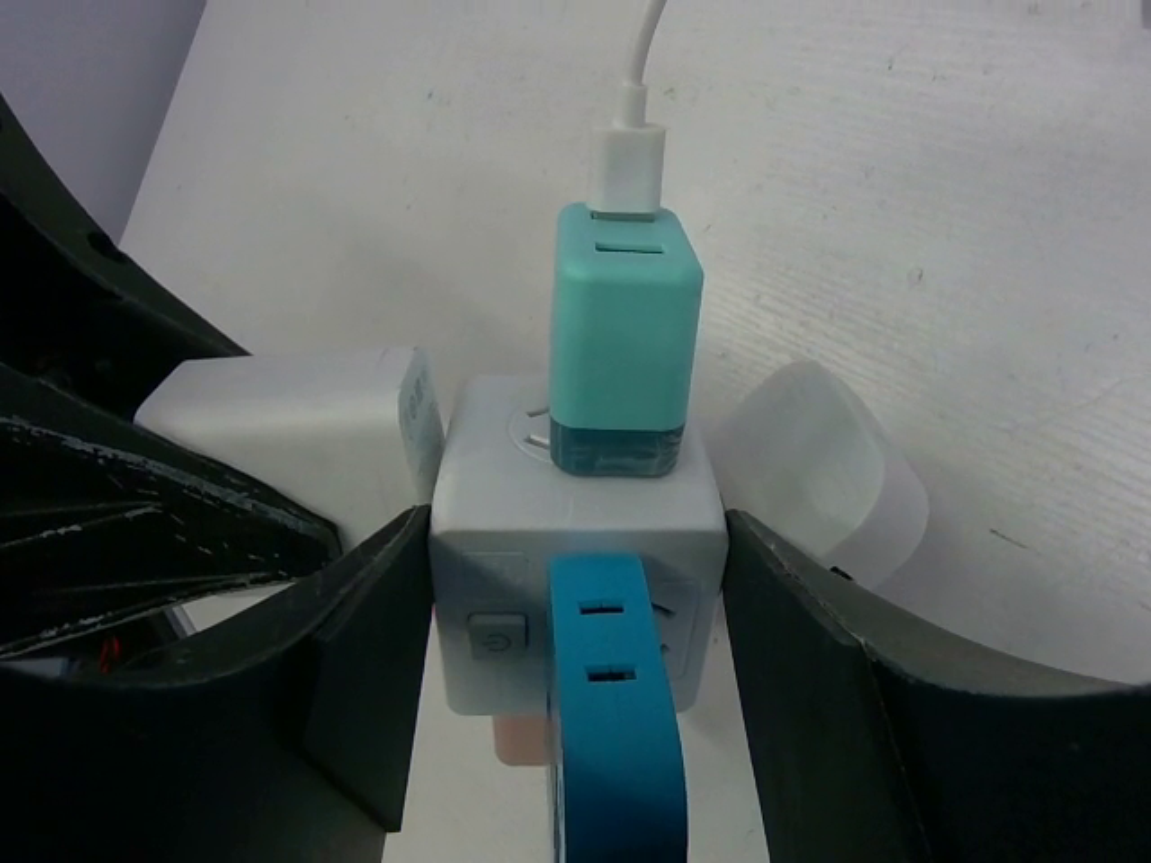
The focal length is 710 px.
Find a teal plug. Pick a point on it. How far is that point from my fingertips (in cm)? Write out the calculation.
Where the fingertips would meet: at (583, 528), depth ≈ 14.9 cm
Teal plug: at (630, 274), depth ≈ 11.7 cm
Ahead = object depth − fingertip depth = 11.7 − 14.9 = -3.2 cm
Right of the fingertips ≈ 0.8 cm
Down from the fingertips ≈ -4.6 cm
Distance = √(ahead² + right² + down²) = √((-3.2)² + 0.8² + (-4.6)²) = 5.7 cm
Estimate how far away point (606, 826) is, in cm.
8.8
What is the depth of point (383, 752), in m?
0.11
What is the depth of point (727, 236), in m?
0.26
